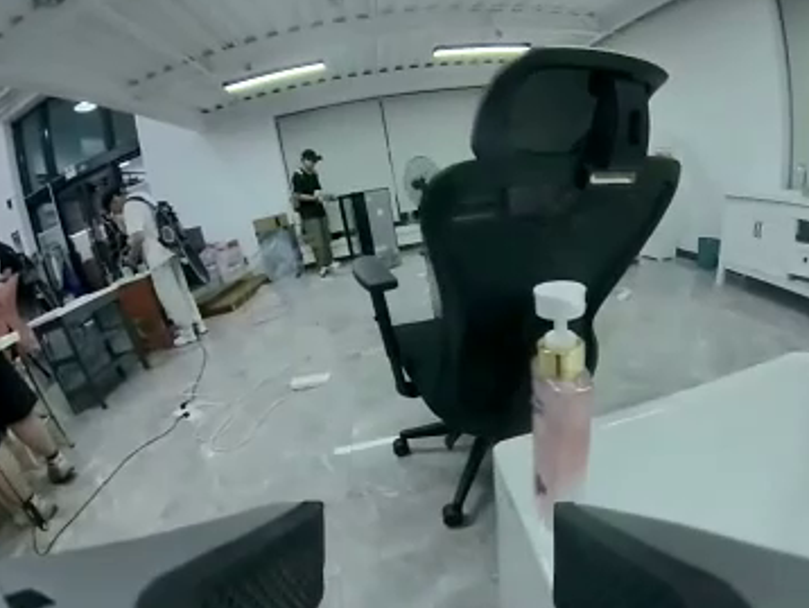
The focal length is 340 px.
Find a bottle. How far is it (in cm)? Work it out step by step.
Pixel: (559, 367)
Edge pixels: (532, 403), (590, 403)
Apparent size = 590 − 532 = 58 px
Physical size ≈ 4.3 cm
Depth = focal length × physical size ÷ apparent size = 340 × 4.3 ÷ 58 = 25.2 cm
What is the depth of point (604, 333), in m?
1.836
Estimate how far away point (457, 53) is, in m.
3.255
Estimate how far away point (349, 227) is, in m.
4.202
